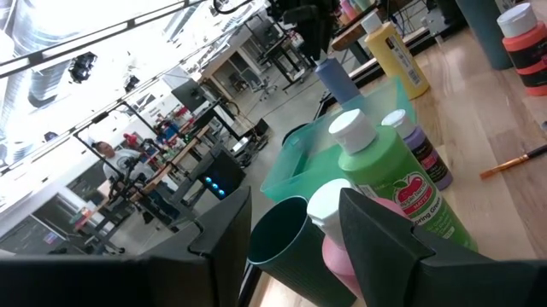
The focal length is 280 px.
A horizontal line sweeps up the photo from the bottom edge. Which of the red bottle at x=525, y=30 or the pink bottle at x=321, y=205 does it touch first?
the pink bottle

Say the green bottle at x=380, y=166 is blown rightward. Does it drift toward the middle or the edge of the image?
the edge

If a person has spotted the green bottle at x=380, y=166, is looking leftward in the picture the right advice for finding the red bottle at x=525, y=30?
no

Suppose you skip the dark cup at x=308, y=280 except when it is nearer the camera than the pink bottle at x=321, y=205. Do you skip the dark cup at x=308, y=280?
yes

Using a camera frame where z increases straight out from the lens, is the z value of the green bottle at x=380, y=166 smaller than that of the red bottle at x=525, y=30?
yes

